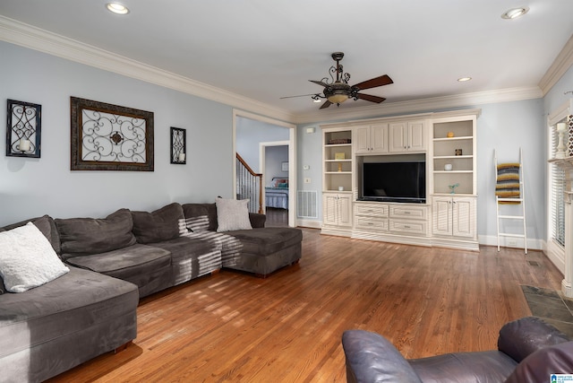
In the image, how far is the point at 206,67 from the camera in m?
4.21

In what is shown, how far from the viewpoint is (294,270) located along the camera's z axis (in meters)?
4.28

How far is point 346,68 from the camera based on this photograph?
13.9ft

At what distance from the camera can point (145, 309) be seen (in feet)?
9.95

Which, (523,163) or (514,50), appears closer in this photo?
(514,50)

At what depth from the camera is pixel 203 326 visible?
8.83 feet

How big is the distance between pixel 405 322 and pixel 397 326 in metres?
0.12

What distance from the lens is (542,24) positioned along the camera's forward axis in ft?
9.97

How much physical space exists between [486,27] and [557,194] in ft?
9.63

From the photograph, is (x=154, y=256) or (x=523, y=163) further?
(x=523, y=163)

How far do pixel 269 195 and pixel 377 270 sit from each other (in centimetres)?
718

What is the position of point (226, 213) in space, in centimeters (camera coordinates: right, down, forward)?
(-86, 32, 459)

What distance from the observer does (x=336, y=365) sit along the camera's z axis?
2121 mm

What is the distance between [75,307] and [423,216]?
5.33m

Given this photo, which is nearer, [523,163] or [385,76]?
[385,76]

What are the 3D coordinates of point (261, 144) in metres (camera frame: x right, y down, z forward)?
(-0.75, -1.42, 9.81)

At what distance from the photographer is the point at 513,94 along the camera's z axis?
5.29 meters

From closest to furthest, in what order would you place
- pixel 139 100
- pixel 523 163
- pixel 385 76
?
pixel 385 76
pixel 139 100
pixel 523 163

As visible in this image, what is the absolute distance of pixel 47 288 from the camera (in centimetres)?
223

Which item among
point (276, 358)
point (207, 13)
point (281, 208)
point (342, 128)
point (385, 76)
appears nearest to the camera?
point (276, 358)

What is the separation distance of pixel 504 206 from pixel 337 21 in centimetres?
447

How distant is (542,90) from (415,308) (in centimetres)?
438

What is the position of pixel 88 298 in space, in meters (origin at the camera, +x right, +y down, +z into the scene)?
(-1.32, 0.71, 2.14)
